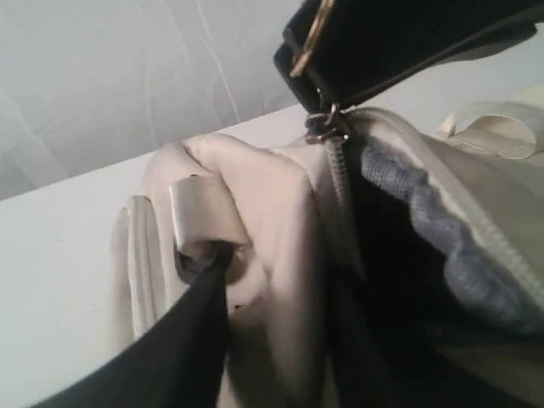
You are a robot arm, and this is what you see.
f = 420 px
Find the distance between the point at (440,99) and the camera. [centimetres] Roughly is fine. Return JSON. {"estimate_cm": 61}
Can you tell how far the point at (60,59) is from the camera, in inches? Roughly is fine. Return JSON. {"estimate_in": 25}
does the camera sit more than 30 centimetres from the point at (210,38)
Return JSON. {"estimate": true}
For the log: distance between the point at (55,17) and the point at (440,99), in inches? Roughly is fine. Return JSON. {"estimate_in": 22}
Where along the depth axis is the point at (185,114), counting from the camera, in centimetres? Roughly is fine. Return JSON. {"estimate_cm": 73}
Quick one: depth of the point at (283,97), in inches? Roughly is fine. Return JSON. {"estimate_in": 30}
